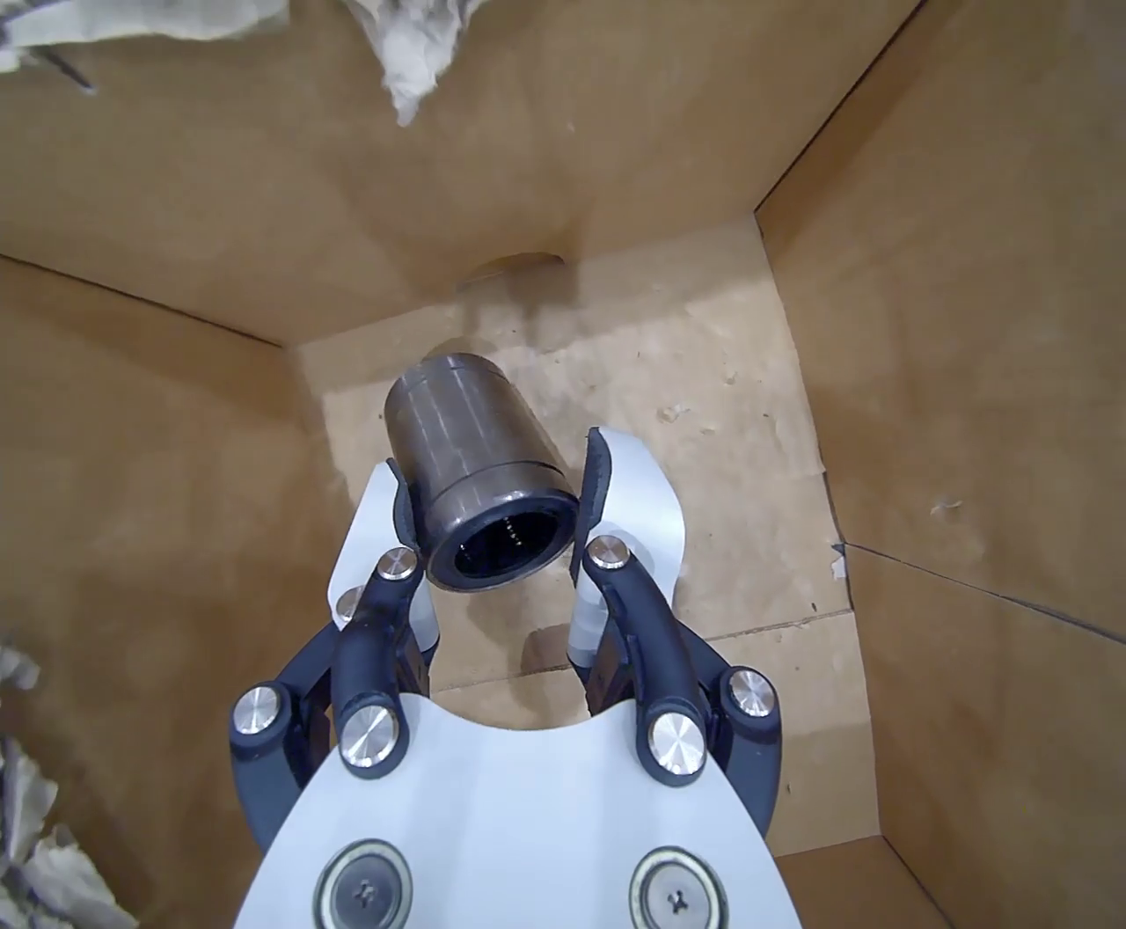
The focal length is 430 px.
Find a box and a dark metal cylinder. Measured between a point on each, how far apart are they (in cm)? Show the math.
Box: pixel (948, 369), depth: about 10.4 cm
Dark metal cylinder: pixel (477, 440), depth: about 11.6 cm
Gap across the image: about 13.0 cm
Depth gap = 11.6 - 10.4 = 1.2 cm
Distance = sqrt(gap across the image^2 + depth gap^2) = sqrt(13.0^2 + 1.2^2) = 13.1 cm
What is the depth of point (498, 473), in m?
0.11
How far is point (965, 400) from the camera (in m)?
0.10
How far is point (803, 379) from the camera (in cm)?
17.4
